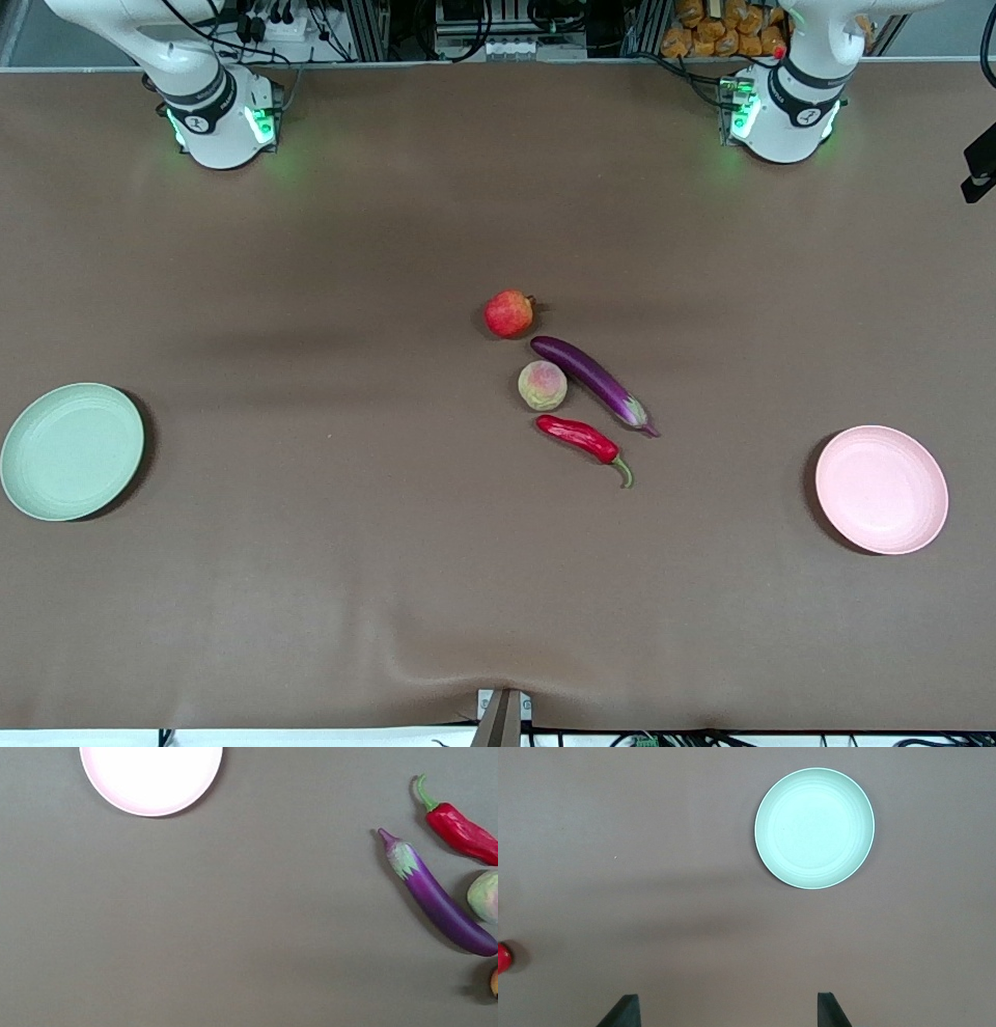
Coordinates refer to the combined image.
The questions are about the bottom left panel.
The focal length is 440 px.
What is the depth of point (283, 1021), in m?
0.685
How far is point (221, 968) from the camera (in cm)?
67.5
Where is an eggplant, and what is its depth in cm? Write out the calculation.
Location: (436, 894)
Edges: (382, 840), (485, 956)
Span in the image = sqrt((485 - 382)^2 + (956 - 840)^2) = 155 px
Actual span: about 23.0 cm
Depth = focal length * actual span / span in the image = 440 * 23.0 / 155 = 65.3 cm
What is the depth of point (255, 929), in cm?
66.4
